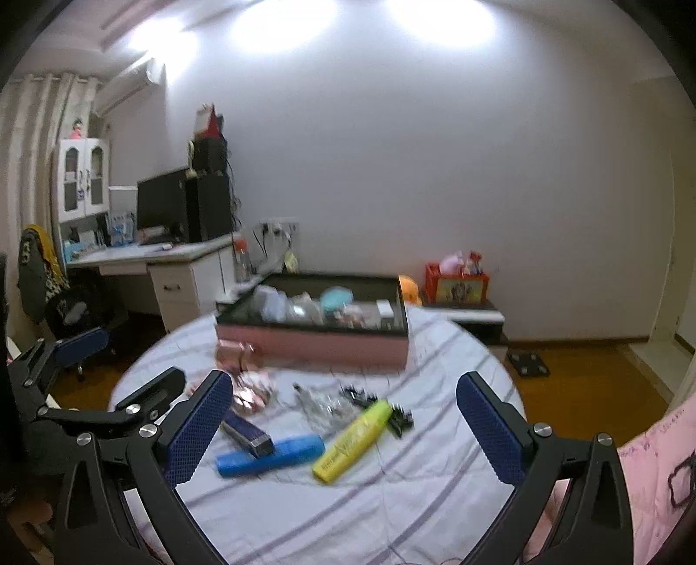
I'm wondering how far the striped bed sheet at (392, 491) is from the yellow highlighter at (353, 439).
0.06 m

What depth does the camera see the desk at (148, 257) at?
1.06 m

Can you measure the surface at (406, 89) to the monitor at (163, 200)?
1.58 m

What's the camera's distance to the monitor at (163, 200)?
1.33 m

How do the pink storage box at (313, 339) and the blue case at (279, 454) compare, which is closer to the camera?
the blue case

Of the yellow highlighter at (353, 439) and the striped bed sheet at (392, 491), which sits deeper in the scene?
the yellow highlighter

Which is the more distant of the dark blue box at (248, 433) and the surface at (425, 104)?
the surface at (425, 104)

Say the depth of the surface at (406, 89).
1.11 m

